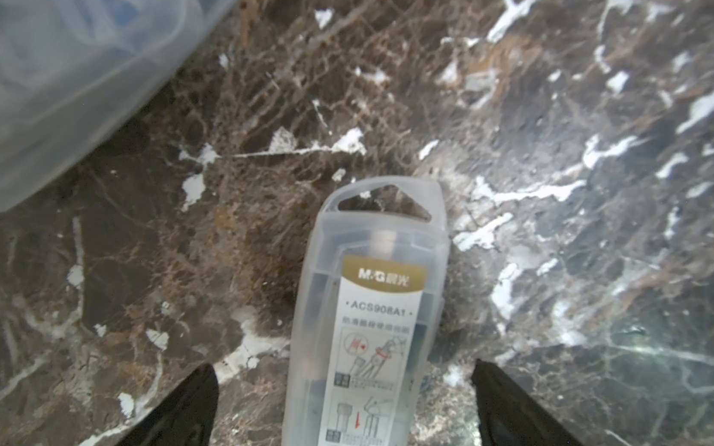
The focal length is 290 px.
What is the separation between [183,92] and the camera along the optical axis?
91mm

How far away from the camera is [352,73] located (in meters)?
0.09

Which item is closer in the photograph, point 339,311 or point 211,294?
point 339,311

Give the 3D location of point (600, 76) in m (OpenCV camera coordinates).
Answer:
(0.070, -0.040, 0.086)

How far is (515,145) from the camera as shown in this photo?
91 mm

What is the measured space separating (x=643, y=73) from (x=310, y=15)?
0.320ft

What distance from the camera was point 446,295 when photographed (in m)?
0.11

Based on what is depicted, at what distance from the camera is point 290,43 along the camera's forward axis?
8.6 centimetres

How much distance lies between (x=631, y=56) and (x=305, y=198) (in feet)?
0.34

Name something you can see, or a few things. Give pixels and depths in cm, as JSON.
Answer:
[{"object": "white-and-gold label", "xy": [371, 307], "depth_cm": 8.8}, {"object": "dark brown marble table", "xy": [561, 93], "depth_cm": 8.7}]

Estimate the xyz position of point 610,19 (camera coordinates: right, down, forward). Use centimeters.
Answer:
(7.0, -5.3, 8.2)

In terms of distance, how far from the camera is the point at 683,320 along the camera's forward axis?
0.10 meters

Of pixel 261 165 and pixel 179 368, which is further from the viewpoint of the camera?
pixel 179 368

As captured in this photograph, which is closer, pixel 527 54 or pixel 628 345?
pixel 527 54

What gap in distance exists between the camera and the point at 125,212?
0.10 metres

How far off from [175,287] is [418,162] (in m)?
0.10

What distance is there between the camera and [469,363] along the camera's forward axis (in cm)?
11.3

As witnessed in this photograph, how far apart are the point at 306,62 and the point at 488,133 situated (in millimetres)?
60
